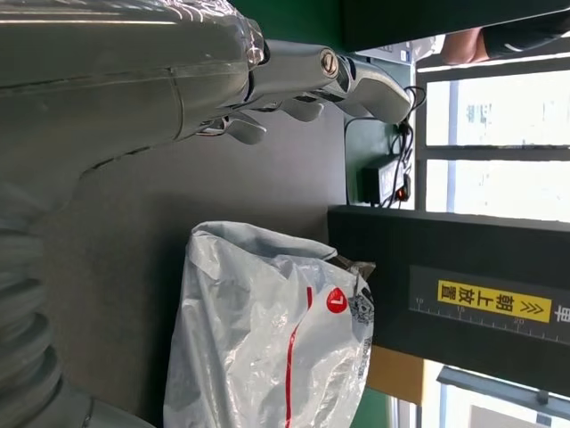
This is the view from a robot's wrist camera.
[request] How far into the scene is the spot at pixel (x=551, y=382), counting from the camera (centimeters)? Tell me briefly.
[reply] The camera sees the spot at pixel (x=551, y=382) at a depth of 28.7 cm.
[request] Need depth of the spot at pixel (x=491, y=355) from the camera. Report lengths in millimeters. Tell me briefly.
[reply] Seen from the camera, the spot at pixel (x=491, y=355) lies at a depth of 314 mm.
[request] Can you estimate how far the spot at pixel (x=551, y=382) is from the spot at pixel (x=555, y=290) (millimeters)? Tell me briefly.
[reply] The spot at pixel (x=555, y=290) and the spot at pixel (x=551, y=382) are 76 mm apart.
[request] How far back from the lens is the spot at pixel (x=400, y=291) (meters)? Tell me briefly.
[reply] From the lens, the spot at pixel (x=400, y=291) is about 0.359 m away.
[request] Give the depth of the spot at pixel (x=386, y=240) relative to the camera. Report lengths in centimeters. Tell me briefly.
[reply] The spot at pixel (x=386, y=240) appears at a camera distance of 35.9 cm.
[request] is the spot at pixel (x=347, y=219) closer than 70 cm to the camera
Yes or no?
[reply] yes
